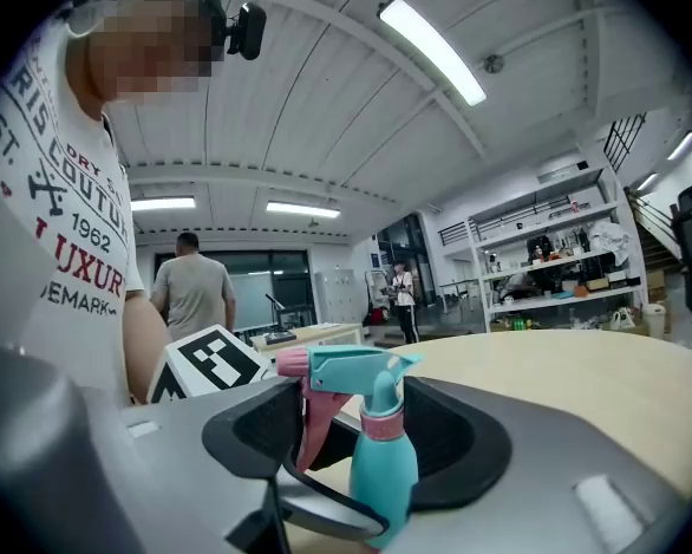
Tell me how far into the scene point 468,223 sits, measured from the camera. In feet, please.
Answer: 6.5
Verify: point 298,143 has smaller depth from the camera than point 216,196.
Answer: Yep
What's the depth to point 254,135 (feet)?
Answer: 4.9
